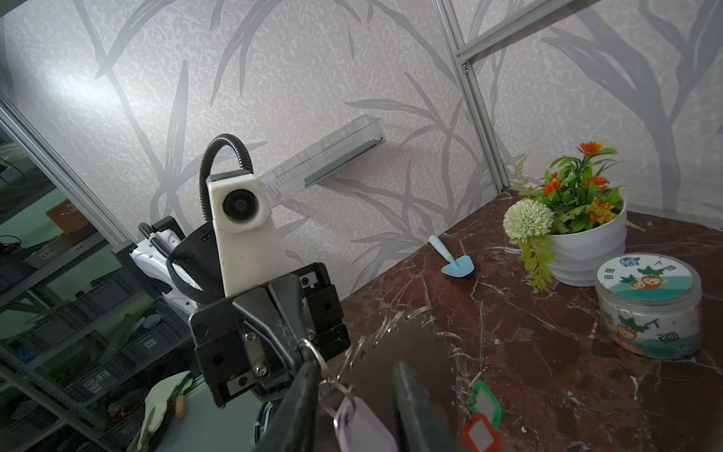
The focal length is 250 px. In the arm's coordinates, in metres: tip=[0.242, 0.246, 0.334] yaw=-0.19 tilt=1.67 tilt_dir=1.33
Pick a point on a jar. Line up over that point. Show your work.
Jar: at (649, 286)
Where the gripper would land: (388, 431)
Error right in the image: about 0.265 m
Error up in the image: about 0.175 m
Image right, in the arm's axes = (cos(yaw), sin(yaw)) = (cos(-0.19), sin(-0.19)) = (0.982, -0.189)
Image up, in the arm's axes = (-sin(yaw), cos(yaw)) = (0.189, 0.982)
Move = error right * image right + error up * image up = 0.265 * (0.982, -0.189) + 0.175 * (0.189, 0.982) = (0.293, 0.122) m
Target = tip + move = (0.242, 0.246) + (0.293, 0.122) = (0.535, 0.368) m
Length of the move = sqrt(0.293^2 + 0.122^2) = 0.317 m
Lined up before moving (within 0.02 m)? 0.317 >= 0.02, so no
